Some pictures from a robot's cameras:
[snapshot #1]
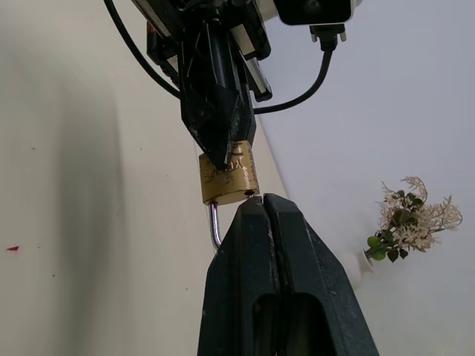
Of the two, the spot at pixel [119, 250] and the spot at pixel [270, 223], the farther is the spot at pixel [119, 250].
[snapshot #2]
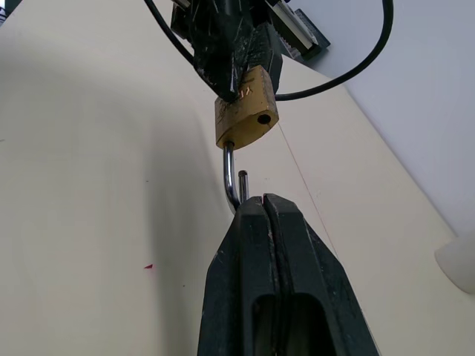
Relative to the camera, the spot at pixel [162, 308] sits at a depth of 18.7 centimetres.
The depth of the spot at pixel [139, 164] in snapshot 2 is 25.3 centimetres.
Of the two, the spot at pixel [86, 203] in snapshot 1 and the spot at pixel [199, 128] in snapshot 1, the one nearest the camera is the spot at pixel [199, 128] in snapshot 1.
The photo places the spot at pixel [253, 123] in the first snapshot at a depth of 13.9 centimetres.
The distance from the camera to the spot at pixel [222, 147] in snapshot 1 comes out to 12.0 centimetres.
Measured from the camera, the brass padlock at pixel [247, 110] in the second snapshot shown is 11.5 centimetres away.
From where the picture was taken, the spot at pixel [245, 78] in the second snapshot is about 12.0 centimetres away.
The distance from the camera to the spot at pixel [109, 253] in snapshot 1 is 21.9 centimetres.
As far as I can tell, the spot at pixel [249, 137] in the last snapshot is 12.6 centimetres from the camera.
